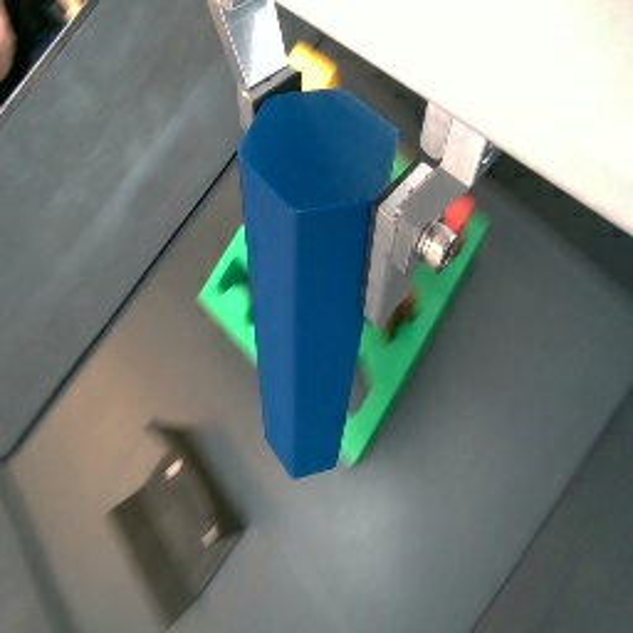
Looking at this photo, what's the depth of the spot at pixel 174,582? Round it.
Close to 0.42 m.
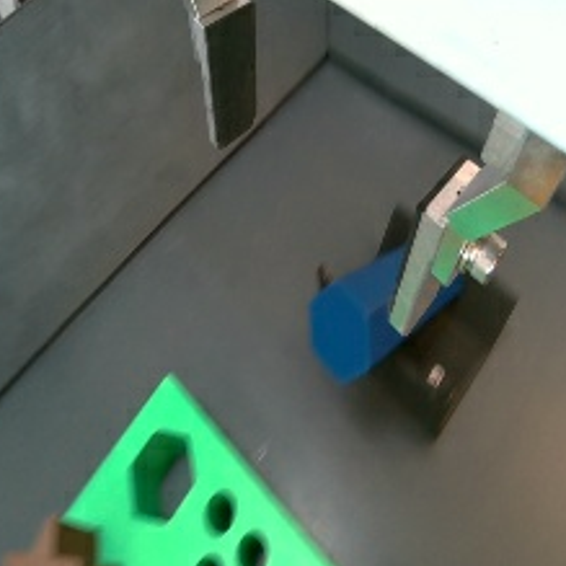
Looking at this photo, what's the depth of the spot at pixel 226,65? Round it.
Close to 0.14 m.
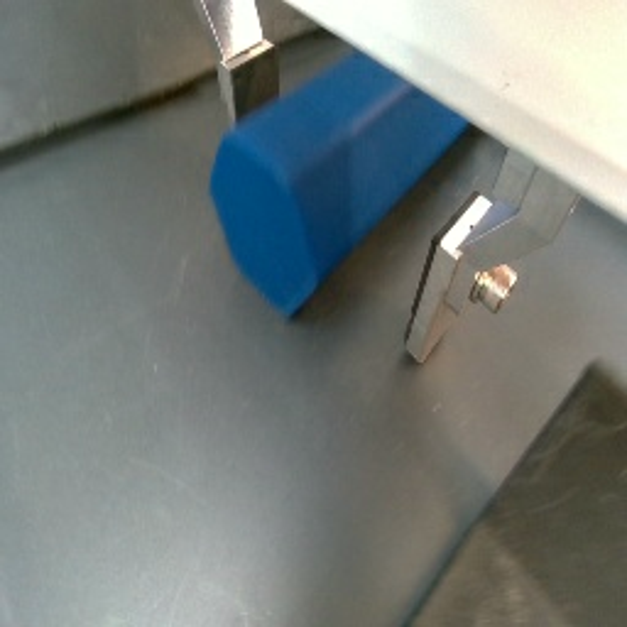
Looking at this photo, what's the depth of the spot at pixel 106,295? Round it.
Close to 0.14 m.
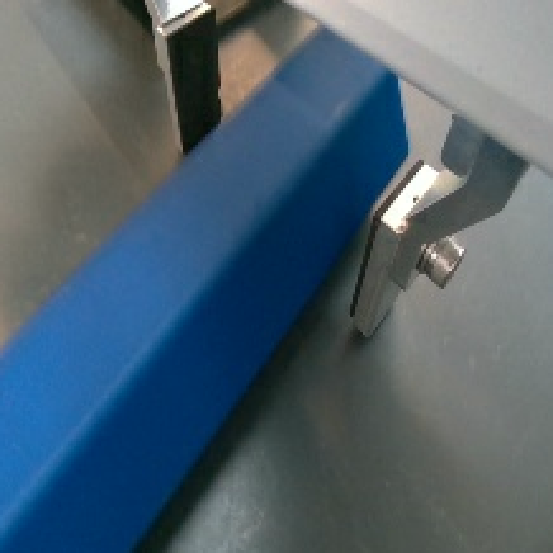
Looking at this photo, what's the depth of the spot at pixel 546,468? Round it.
Close to 0.12 m.
